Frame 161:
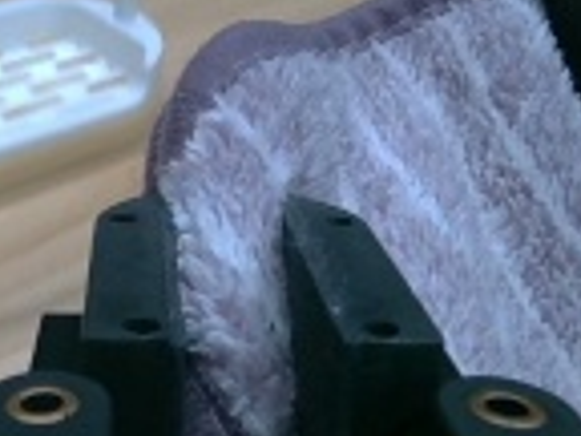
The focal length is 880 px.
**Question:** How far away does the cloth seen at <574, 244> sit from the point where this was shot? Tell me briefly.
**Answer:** Maybe 0.145 m.

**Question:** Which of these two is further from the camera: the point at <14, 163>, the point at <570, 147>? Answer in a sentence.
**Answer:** The point at <14, 163> lies farther out.

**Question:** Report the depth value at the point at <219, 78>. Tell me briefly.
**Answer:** Close to 0.116 m.

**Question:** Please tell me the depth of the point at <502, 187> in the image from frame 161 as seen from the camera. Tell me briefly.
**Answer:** Maybe 0.144 m.

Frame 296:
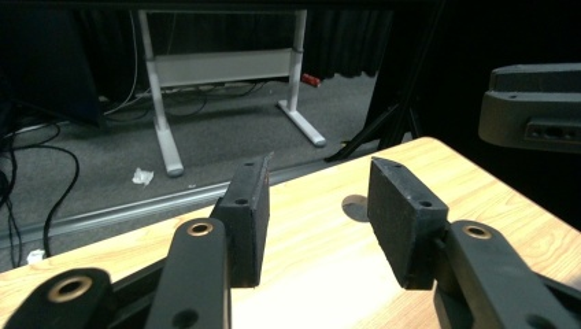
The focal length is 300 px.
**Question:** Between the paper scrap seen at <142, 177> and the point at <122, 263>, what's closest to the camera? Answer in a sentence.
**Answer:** That would be the point at <122, 263>.

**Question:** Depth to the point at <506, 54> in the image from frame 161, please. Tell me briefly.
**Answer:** Somewhere near 0.156 m.

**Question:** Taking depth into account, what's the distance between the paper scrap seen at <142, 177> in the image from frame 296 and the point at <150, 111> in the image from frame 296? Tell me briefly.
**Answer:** Approximately 0.600 m.

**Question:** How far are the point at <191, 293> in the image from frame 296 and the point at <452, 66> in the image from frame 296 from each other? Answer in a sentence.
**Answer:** They're about 1.430 m apart.

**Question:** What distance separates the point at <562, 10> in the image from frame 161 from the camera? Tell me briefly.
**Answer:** Estimated at 0.158 m.

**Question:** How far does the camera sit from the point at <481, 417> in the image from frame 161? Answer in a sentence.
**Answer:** That's 0.069 m.

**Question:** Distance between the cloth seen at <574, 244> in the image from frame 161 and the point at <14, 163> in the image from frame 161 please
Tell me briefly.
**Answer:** Approximately 0.158 m.

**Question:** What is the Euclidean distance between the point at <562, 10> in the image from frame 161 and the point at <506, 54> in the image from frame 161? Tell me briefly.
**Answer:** Best guess: 0.012 m.

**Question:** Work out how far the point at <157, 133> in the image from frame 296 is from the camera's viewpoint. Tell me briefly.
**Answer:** Roughly 1.490 m from the viewpoint.

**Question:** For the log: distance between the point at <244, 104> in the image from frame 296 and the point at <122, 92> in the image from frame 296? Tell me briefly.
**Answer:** 0.691 m

